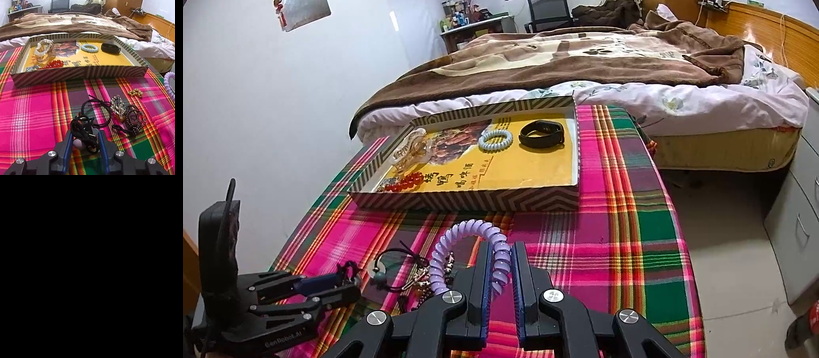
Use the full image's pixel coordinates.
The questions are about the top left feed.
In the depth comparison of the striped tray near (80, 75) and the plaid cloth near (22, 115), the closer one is the plaid cloth.
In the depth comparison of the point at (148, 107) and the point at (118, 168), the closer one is the point at (118, 168).
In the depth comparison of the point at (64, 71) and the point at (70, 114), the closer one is the point at (70, 114).
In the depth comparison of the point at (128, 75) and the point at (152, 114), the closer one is the point at (152, 114).
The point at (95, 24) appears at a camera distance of 961 mm.
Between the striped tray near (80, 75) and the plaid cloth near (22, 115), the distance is 134 mm.
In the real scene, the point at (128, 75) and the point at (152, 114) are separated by 113 mm, point to point.
